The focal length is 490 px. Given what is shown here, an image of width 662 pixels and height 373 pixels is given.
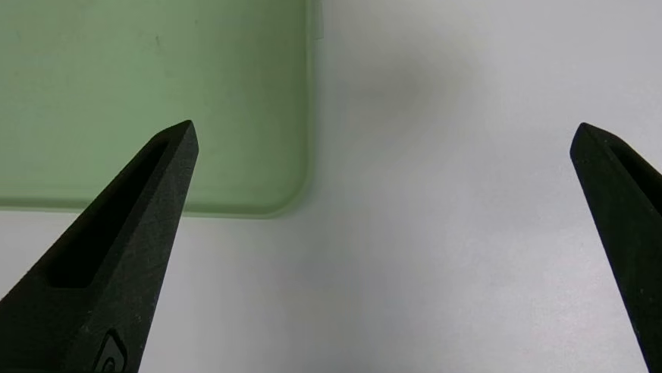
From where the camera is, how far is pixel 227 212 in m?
0.323

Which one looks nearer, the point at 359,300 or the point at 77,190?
the point at 359,300

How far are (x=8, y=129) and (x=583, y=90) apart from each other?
385 millimetres

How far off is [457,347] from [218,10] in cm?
25.7

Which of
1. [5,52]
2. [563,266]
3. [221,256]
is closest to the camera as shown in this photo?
[563,266]

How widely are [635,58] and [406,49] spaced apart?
0.408 feet

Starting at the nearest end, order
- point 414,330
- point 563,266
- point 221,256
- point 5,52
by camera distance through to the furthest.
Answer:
point 563,266
point 414,330
point 221,256
point 5,52

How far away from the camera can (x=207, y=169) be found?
323 millimetres

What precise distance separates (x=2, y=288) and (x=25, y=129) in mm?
120

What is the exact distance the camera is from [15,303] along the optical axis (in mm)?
71

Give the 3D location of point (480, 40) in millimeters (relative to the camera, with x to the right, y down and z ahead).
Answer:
(86, -84, 278)

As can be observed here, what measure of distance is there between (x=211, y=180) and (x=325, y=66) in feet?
0.344

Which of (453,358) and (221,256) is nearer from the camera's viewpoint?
(453,358)

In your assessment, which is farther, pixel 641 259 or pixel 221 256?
pixel 221 256

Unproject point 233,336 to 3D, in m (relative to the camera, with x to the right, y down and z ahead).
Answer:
(-0.064, 0.099, 0.330)

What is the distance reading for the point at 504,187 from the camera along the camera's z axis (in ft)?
0.924

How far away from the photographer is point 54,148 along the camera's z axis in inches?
13.77

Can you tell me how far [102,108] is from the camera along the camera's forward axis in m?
0.338

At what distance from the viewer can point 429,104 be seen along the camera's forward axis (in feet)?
0.944

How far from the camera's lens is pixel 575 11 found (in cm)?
26.5

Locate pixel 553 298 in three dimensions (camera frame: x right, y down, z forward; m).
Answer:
(0.127, 0.064, 0.280)

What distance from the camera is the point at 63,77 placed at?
343mm

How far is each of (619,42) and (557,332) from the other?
16.5 cm
